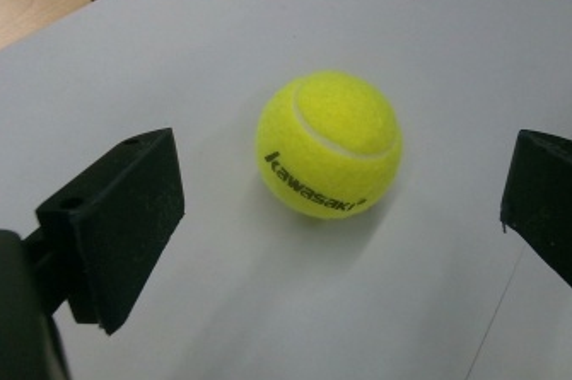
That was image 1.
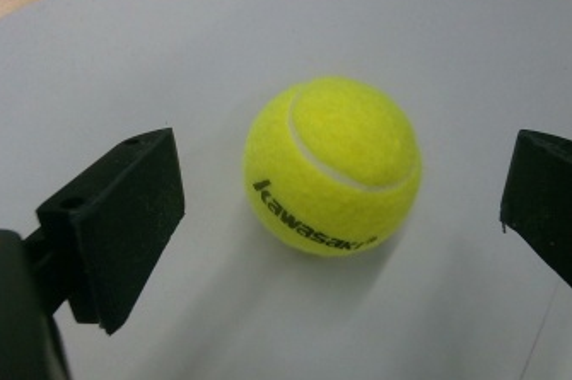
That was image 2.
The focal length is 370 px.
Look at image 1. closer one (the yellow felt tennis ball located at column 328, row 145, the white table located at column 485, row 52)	The yellow felt tennis ball.
